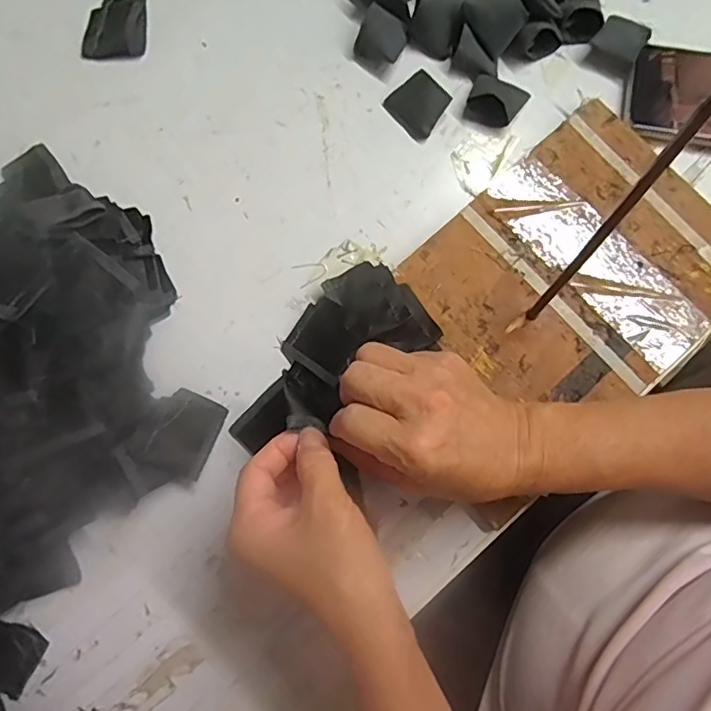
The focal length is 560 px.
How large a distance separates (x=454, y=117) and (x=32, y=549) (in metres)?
0.414

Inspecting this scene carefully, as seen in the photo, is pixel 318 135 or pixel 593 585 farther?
pixel 318 135

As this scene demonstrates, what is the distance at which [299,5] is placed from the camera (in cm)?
45.8

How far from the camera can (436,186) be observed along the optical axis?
0.421 metres

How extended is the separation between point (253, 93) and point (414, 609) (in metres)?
0.392

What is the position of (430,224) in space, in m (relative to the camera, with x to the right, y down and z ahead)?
(0.056, -0.097, 0.414)

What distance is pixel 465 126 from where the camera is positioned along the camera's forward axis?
1.406ft

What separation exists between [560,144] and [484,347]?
164mm

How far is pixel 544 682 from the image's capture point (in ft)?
1.091

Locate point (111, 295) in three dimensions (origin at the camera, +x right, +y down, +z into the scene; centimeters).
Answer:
(-15.6, -3.8, 36.8)

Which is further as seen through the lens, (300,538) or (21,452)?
(21,452)

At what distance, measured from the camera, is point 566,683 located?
1.028 ft

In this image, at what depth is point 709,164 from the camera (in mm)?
414

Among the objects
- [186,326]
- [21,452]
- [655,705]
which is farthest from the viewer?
[186,326]

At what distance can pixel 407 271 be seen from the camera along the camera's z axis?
397 millimetres

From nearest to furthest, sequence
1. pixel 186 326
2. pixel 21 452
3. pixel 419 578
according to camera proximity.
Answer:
1. pixel 21 452
2. pixel 419 578
3. pixel 186 326

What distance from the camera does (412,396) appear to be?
0.271 m

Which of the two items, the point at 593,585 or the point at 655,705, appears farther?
the point at 593,585

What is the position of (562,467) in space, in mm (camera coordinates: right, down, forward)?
(110, 59, 291)

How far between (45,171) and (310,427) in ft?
0.963

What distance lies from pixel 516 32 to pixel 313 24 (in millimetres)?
159

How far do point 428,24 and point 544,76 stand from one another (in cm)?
9.9

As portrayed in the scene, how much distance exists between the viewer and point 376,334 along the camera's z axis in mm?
375
